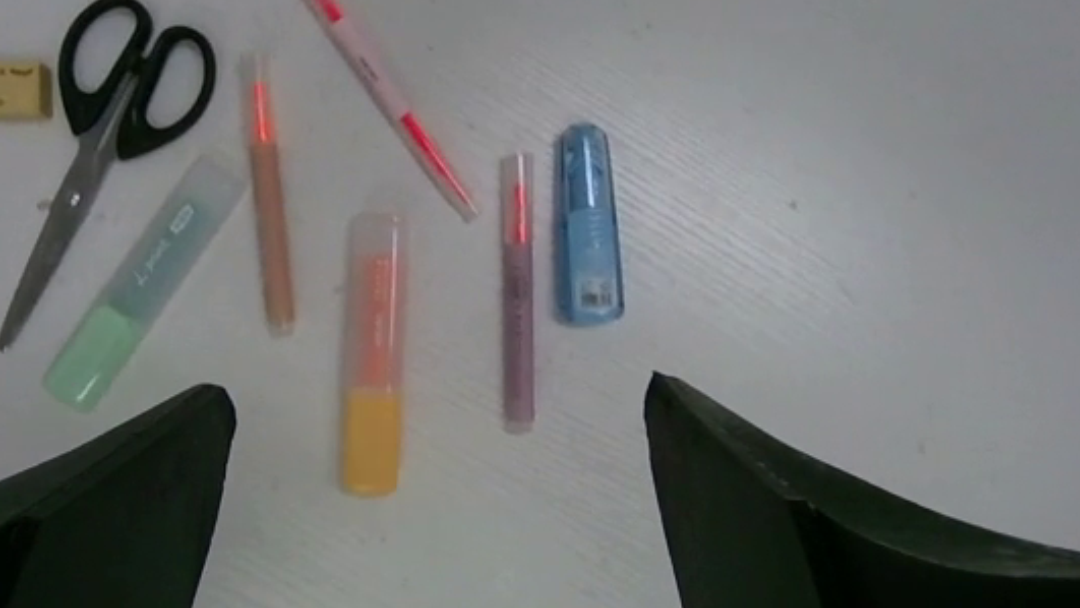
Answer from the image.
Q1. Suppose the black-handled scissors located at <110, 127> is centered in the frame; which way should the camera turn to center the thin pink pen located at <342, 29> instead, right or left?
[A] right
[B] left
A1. A

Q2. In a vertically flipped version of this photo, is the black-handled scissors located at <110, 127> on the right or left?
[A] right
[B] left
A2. B

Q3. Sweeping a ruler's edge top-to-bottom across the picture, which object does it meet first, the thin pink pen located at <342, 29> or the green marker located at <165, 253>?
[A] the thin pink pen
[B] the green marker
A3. A

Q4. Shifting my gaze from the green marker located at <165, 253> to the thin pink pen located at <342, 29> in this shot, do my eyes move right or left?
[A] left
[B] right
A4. B

